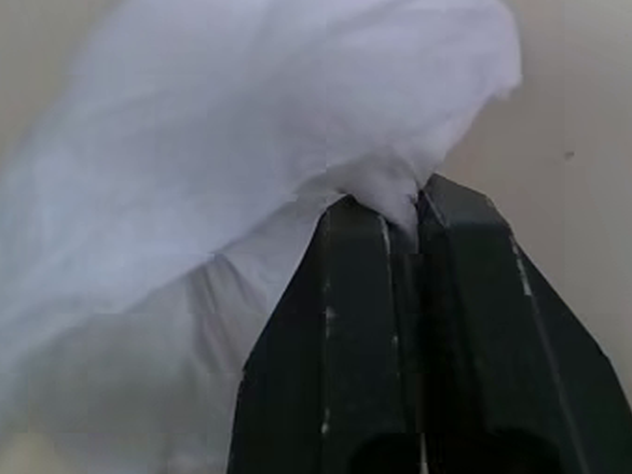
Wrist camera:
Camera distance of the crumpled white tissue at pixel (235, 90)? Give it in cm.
Estimated at 9.5 cm.
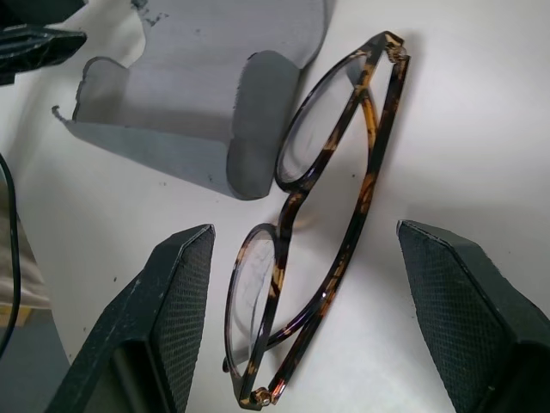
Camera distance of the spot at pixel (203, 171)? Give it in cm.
Estimated at 13.4 cm.
